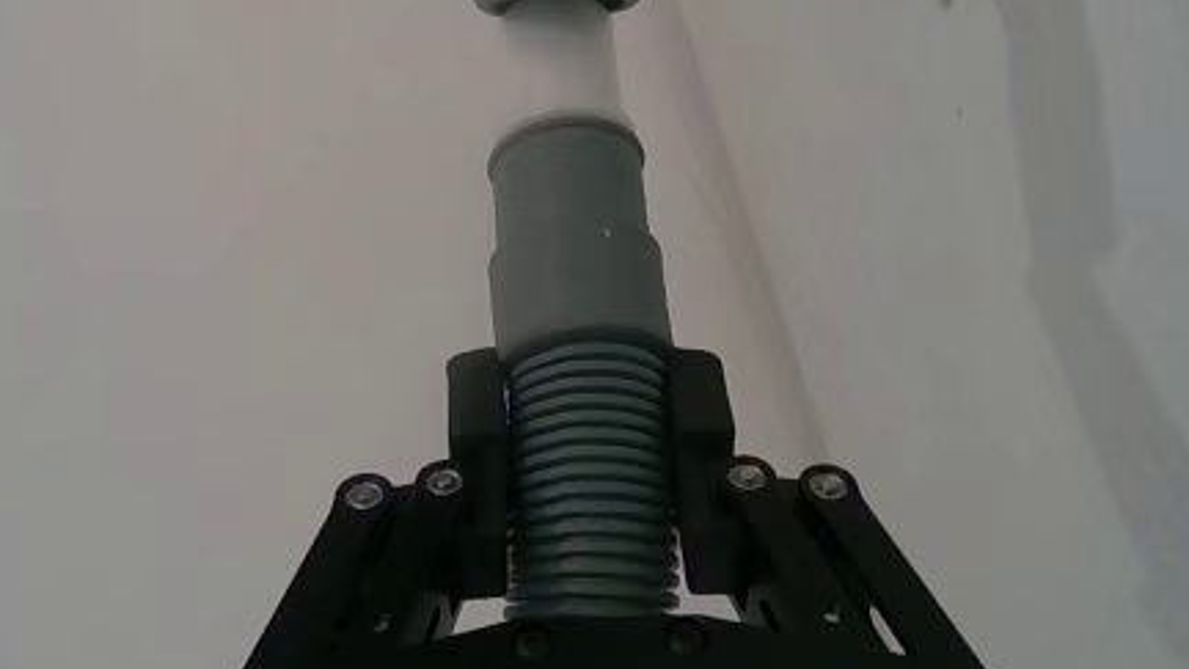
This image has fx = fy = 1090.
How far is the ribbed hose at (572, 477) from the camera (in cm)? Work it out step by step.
Real size ≈ 2.1 cm
Opposite edges: (513, 477), (664, 477)
Size in the image = 664 − 513 = 151 px
Depth = focal length × real size / size in the image = 1090 × 2.1 / 151 = 15.2 cm
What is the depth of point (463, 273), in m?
0.465
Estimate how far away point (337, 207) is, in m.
0.462
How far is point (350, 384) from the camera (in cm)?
44.3
